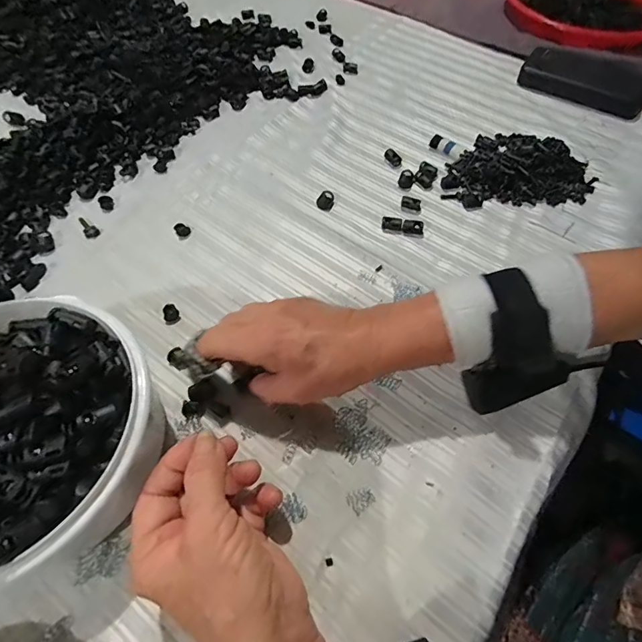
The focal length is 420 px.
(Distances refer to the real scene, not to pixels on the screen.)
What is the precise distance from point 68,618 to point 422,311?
0.273 m

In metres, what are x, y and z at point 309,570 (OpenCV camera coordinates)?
(-0.005, 0.154, 0.273)

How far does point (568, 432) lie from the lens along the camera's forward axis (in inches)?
11.85

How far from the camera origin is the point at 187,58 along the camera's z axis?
505mm

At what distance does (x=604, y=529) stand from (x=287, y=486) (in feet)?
0.828

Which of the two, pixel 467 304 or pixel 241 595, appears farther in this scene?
pixel 467 304

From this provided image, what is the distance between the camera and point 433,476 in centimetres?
28.9

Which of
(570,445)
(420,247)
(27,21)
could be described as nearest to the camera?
(570,445)

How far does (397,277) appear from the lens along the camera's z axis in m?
0.380

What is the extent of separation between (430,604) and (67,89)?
62.3 centimetres

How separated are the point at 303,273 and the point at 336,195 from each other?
0.099 m

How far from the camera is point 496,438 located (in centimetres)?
30.0

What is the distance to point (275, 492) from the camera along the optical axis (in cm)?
26.1

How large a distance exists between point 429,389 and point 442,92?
39.4cm

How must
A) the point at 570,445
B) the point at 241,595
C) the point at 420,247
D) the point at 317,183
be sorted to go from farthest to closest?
1. the point at 317,183
2. the point at 420,247
3. the point at 570,445
4. the point at 241,595

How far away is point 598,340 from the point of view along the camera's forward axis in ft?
0.822

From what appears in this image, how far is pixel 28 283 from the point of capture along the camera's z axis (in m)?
0.387

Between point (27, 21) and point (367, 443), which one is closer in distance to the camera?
point (367, 443)

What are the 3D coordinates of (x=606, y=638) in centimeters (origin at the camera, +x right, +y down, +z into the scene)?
(18.6, 20.5, 26.9)

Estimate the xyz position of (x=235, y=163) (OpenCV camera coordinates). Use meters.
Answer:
(-0.090, -0.170, 0.453)

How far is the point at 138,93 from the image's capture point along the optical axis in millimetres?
475

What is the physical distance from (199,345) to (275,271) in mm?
121
